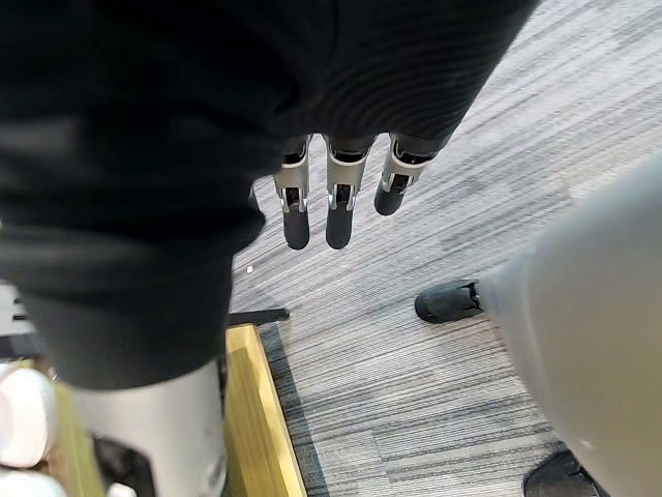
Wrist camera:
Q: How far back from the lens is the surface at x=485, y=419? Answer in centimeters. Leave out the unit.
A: 51.2
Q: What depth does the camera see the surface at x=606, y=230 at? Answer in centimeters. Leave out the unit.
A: 12.3
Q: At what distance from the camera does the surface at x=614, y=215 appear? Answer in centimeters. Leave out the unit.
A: 12.1
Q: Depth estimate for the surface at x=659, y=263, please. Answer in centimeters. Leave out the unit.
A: 10.8
